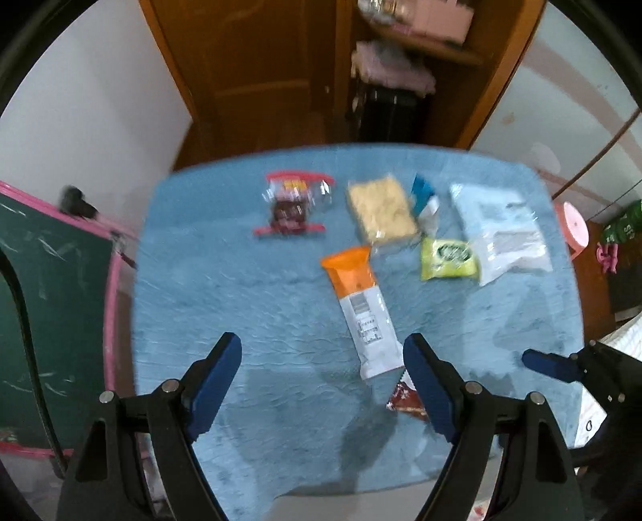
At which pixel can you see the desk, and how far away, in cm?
column 240, row 289, 25 cm
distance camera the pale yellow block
24 cm
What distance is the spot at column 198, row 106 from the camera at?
108 cm
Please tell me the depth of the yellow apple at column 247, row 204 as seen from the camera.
I'd need a view that shows the yellow apple, and this one doesn't.
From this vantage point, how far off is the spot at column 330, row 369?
23 cm
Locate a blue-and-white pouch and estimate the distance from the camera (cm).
column 425, row 202, 21 cm
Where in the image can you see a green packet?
column 449, row 254
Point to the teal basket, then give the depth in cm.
I can't tell, because I don't see any teal basket.
